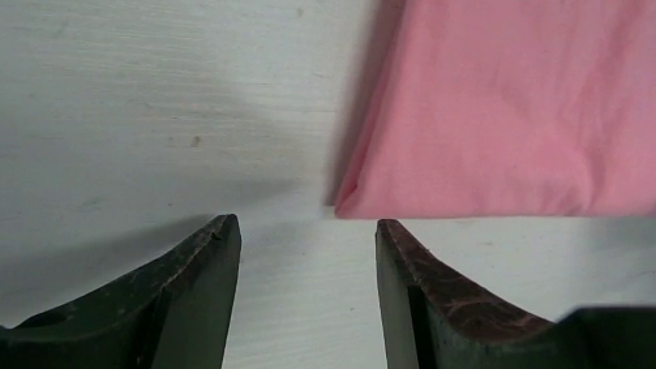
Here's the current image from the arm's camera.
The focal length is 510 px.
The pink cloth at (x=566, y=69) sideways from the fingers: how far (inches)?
3.9 in right.
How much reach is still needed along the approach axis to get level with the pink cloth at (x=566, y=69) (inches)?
~2.9 in.
